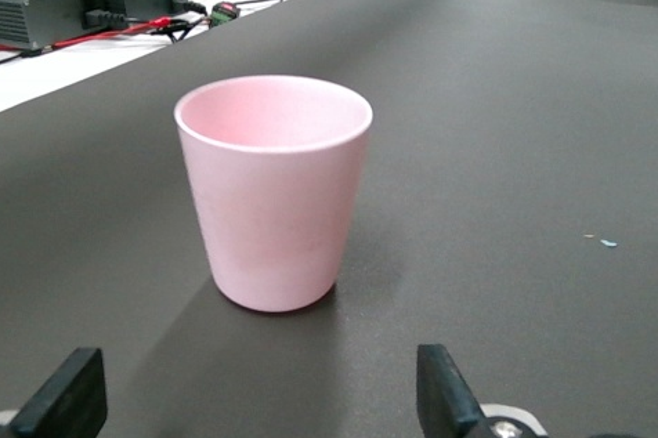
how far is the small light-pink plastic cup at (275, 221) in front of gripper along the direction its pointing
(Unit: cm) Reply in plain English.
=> The forward distance from the fingertips along the tool axis to the small light-pink plastic cup at (275, 221) is 3.4 cm.
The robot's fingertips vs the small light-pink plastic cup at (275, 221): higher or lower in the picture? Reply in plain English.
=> The robot's fingertips are lower in the picture.
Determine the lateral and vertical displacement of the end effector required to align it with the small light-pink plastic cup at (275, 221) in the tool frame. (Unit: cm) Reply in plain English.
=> The sideways and vertical offset from the gripper's axis to the small light-pink plastic cup at (275, 221) is 0.2 cm to the right and 4.4 cm up.
